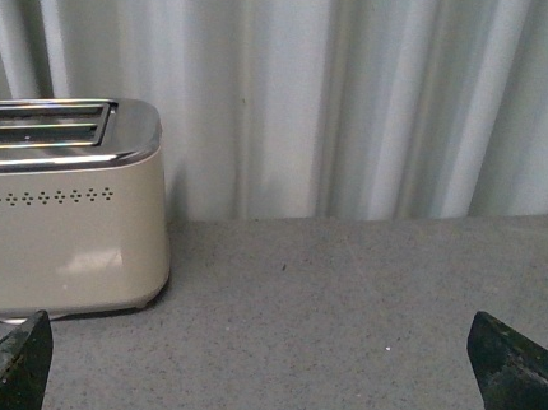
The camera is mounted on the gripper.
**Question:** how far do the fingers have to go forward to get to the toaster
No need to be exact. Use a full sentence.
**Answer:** Measured along the approach axis, the fingertips are short of the toaster by 301 mm.

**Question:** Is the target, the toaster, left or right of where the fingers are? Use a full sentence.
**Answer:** Aligning the TCP with the toaster requires a shift to the left.

